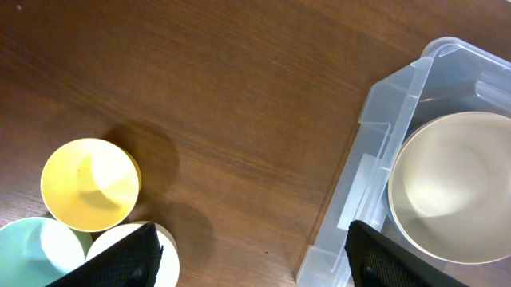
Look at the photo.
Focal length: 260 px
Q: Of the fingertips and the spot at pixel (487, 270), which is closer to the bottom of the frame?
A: The spot at pixel (487, 270).
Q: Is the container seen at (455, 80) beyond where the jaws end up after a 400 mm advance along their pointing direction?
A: Nope.
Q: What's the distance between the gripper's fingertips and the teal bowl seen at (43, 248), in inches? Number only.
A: 16.8
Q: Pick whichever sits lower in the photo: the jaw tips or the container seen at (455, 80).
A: The jaw tips.
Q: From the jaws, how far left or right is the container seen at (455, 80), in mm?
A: 278 right
